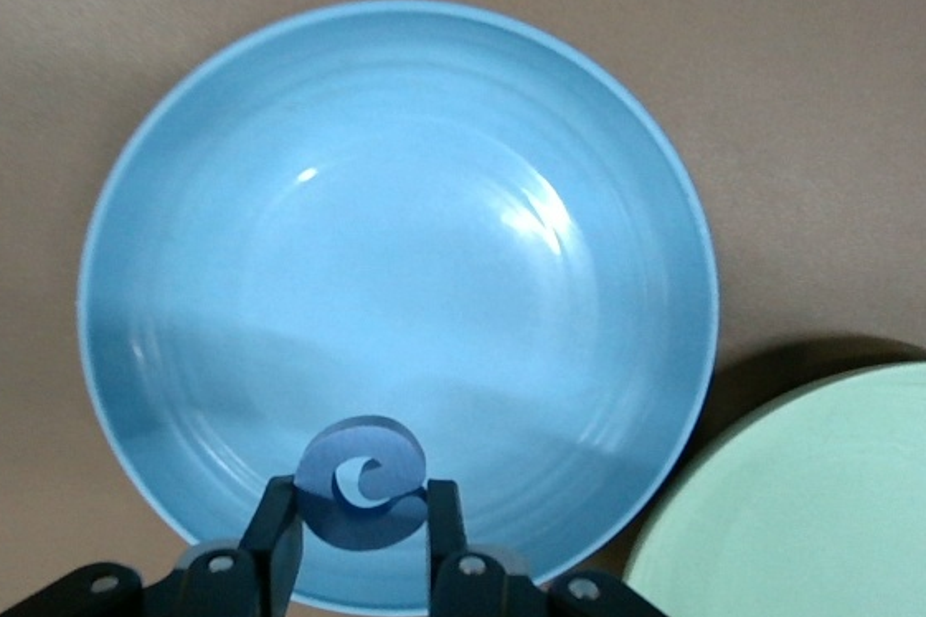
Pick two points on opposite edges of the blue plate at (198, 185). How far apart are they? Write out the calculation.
Physical span ~ 18.9 cm
Edge pixels: (86, 246), (717, 318)
Apparent span = sqrt((717 - 86)**2 + (318 - 246)**2) = 635 px
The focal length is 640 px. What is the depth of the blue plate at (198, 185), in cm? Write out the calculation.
Depth = focal length * physical span / apparent span = 640 * 18.9 / 635 = 19.0 cm
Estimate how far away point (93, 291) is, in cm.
19.2
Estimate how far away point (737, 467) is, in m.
0.22
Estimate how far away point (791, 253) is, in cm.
21.9
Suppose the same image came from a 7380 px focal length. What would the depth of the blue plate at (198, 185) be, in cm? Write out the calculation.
Depth = focal length * physical span / apparent span = 7380 * 18.9 / 635 = 219.7 cm
